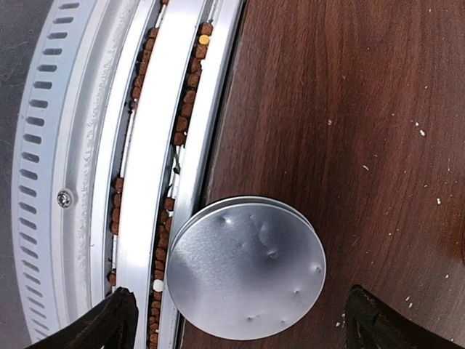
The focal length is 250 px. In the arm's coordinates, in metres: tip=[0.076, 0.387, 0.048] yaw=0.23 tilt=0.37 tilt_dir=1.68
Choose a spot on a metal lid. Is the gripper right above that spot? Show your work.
Metal lid: at (247, 267)
Spot straight below the gripper: (238, 281)
Error right in the picture: about 0.004 m
Error up in the picture: about 0.007 m
Picture right, in the arm's axes = (cos(yaw), sin(yaw)) = (cos(0.23), sin(0.23)) = (0.974, 0.228)
Picture up, in the arm's axes = (-sin(yaw), cos(yaw)) = (-0.228, 0.974)
Move = error right * picture right + error up * picture up = 0.004 * (0.974, 0.228) + 0.007 * (-0.228, 0.974) = (0.002, 0.008) m
Goal = tip + move = (0.076, 0.387) + (0.002, 0.008) = (0.078, 0.395) m
Length of the move = sqrt(0.002^2 + 0.008^2) = 0.008 m
Lined up (within 0.02 m)? 0.008 < 0.02, so yes
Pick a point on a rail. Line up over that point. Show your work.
Rail: at (138, 182)
Spot straight below the gripper: (238, 281)
Error right in the picture: about -0.051 m
Error up in the picture: about 0.049 m
Picture right, in the arm's axes = (cos(yaw), sin(yaw)) = (cos(0.23), sin(0.23)) = (0.974, 0.228)
Picture up, in the arm's axes = (-sin(yaw), cos(yaw)) = (-0.228, 0.974)
Move = error right * picture right + error up * picture up = -0.051 * (0.974, 0.228) + 0.049 * (-0.228, 0.974) = (-0.061, 0.036) m
Goal = tip + move = (0.076, 0.387) + (-0.061, 0.036) = (0.015, 0.423) m
Length of the move = sqrt((-0.061)^2 + 0.036^2) = 0.071 m
Lined up to begin with (within 0.02 m)? 0.071 >= 0.02, so no
